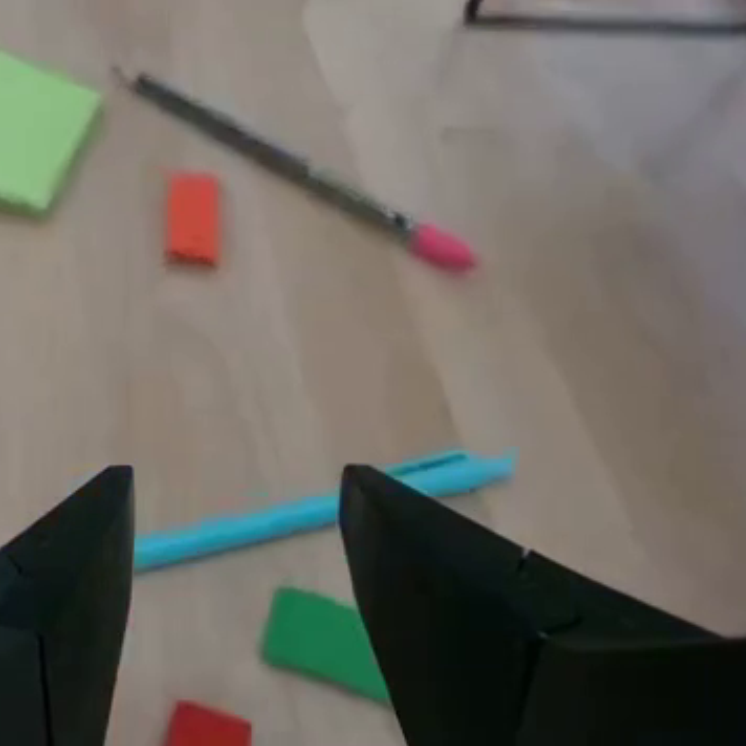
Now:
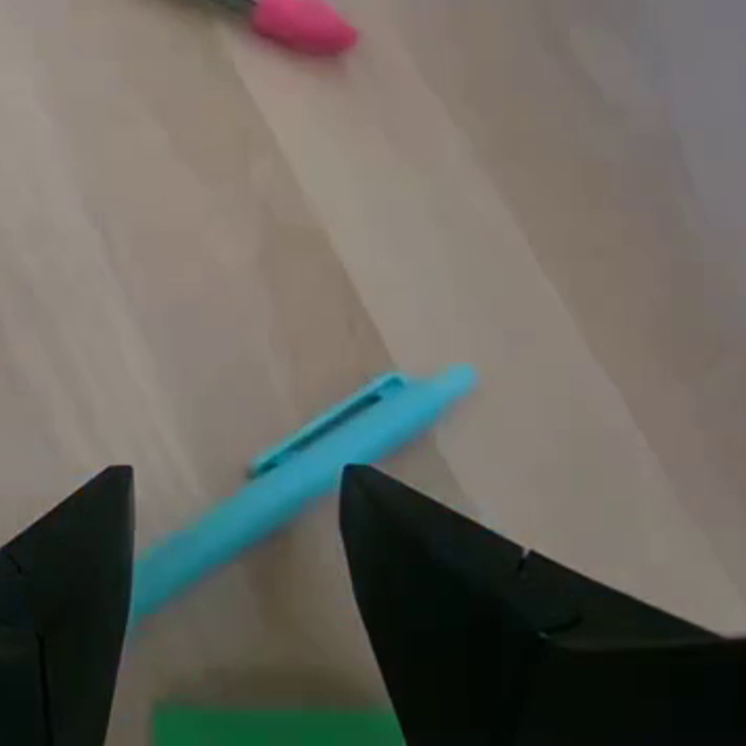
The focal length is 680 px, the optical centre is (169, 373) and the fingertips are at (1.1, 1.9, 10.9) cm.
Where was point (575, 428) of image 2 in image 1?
[586, 515]
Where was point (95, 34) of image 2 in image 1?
[317, 235]
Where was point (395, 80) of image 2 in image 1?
[499, 292]
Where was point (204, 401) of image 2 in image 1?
[340, 440]
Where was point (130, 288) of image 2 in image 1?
[309, 372]
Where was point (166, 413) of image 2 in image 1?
[317, 443]
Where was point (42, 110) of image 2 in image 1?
[278, 268]
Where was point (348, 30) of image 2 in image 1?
[472, 257]
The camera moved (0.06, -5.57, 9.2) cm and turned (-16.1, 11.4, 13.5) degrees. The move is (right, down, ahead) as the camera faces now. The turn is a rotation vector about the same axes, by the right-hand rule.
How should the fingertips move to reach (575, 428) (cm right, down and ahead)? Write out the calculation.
Match in image 1: (586, 515)
Lens distortion: small
With the camera's turn undone = (586, 515) rotated by (16.1, -11.4, -13.5) degrees = (416, 242)
Parallax in y = 242 - 428 = -186 px
Pixels from centre = 242 - 373 = -131 px
Depth = (focal length * move down - pixels from centre * move ahead) / parallax = (680 * (-5.57) - (-131) * 9.2) / (-186) = (-3787.6 - (-1205.2)) / (-186) = -2582.4 / (-186) = 13.9 cm
Right of the camera = (x - centre x) * depth / focal length = (575 - 169) * 13.9 / 680 = 8.3 cm
Down from the camera = (y - centre y) * depth / focal length = (428 - 373) * 13.9 / 680 = 1.1 cm
Offset = (right, down, depth) - fingertips = (8.3, 1.1, 13.9) - (1.1, 1.9, 10.9) = (7.2, -0.8, 3.0) cm
Would closing now pinch that exact spot? no
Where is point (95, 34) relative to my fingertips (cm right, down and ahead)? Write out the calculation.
Match in image 1: (317, 235)
Lens distortion: small, but the point shifts too little to triangulate reliably
Depth by eye ≈ 16.0 cm
Right of the camera = (x - centre x) * depth / focal length = (95 - 169) * 16.0 / 680 = -1.7 cm
Down from the camera = (y - centre y) * depth / focal length = (34 - 373) * 16.0 / 680 = -8.0 cm
Offset = (right, down, depth) - fingertips = (-1.7, -8.0, 16.0) - (1.1, 1.9, 10.9) = (-2.8, -9.9, 5.1) cm
Would closing now pinch that exact spot? no
